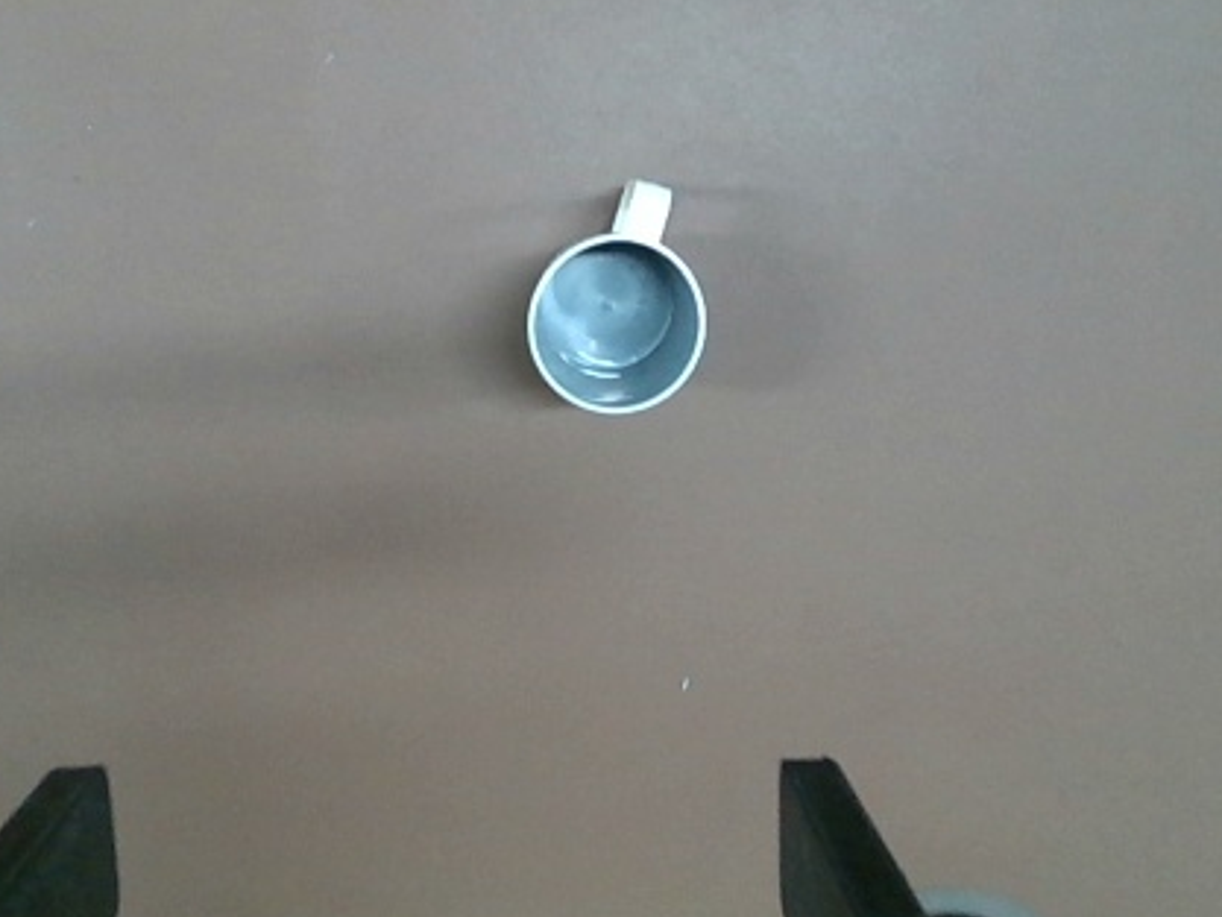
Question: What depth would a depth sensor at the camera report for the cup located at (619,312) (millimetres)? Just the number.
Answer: 602

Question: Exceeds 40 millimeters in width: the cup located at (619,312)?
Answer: Yes

